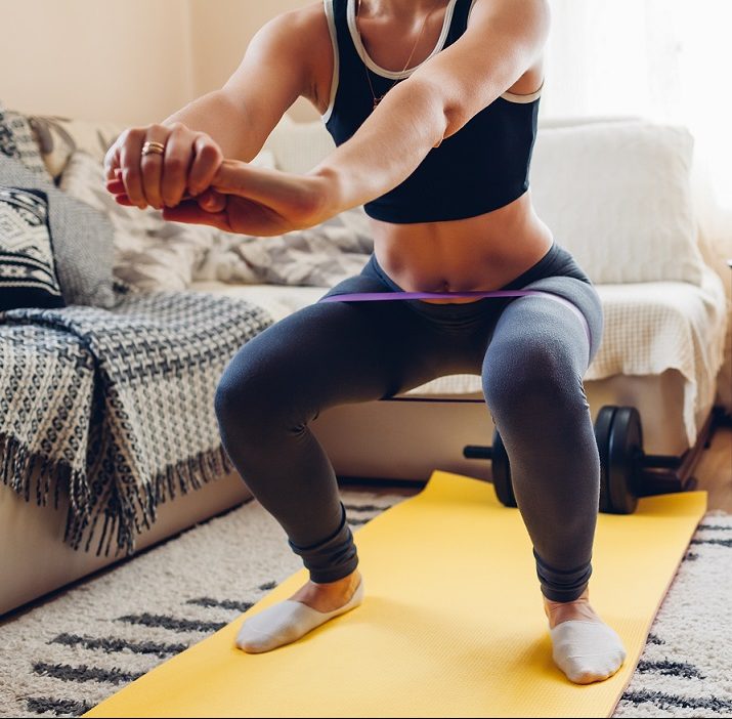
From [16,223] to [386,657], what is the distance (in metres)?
1.21

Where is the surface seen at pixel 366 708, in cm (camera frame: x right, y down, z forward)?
(0, 42, 118)

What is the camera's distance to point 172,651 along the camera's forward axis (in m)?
1.48

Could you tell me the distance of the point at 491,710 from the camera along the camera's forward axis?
1.18m

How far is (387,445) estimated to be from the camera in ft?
7.95

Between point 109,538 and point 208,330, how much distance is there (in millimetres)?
515

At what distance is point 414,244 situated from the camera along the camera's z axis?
4.82ft

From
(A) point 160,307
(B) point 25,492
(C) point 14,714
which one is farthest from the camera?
(A) point 160,307

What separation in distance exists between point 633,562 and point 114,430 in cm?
98

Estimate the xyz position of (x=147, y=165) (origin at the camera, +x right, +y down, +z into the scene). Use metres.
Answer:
(-0.19, -0.17, 0.83)

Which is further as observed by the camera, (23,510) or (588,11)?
(588,11)

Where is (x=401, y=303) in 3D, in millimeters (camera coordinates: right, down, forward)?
(55, -86, 1491)

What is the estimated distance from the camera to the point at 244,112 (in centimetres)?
122

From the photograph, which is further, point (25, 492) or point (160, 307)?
point (160, 307)

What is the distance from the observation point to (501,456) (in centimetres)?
209

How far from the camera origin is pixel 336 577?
1521 millimetres

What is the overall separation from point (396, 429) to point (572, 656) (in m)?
1.17

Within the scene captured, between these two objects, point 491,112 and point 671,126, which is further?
point 671,126

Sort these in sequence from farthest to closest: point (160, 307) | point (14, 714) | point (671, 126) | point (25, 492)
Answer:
point (671, 126) → point (160, 307) → point (25, 492) → point (14, 714)

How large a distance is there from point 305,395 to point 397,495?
1.06 metres

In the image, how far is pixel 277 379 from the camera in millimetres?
1363

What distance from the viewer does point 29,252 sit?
6.57ft

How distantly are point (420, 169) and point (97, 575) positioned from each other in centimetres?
101
